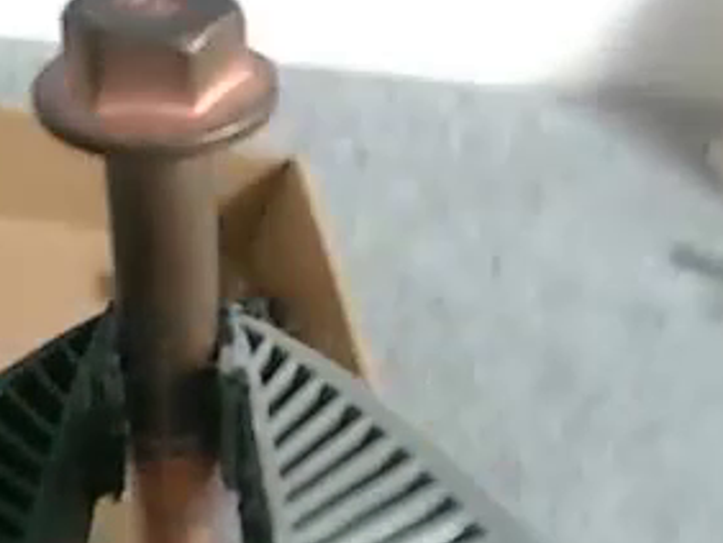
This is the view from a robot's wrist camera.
depth offset the point at [688, 513] relative to the point at [196, 60] (centimeters): 31.4
depth diff the point at [380, 93] - the point at [149, 336] (centimeters): 43.1
sensor-to-point at [526, 201] distance (centimeters): 52.7
more distant: the point at [624, 380] or the point at [275, 26]: point at [275, 26]
the point at [149, 336] ↔ the point at [526, 201] distance (centimeters): 41.8
distance the point at [196, 60] to the point at [624, 380] (centimeters): 37.7
